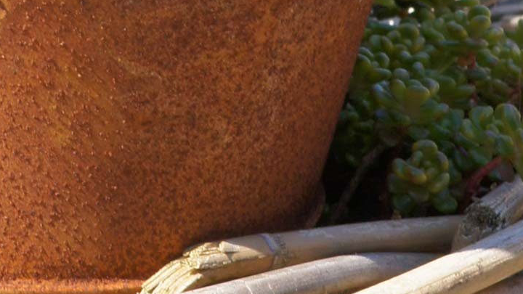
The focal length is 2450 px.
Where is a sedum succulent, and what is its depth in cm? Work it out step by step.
Location: (447, 95)
Edge pixels: (389, 199), (494, 22)
Size in pixels = √((494 - 389)² + (199 - 22)²) = 206 px
Physical size ≈ 4.8 cm
Depth = focal length · physical size / size in pixels = 2450 · 4.8 / 206 = 57.1 cm
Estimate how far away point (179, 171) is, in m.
0.503
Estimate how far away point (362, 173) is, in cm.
56.7
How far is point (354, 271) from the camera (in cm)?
49.7
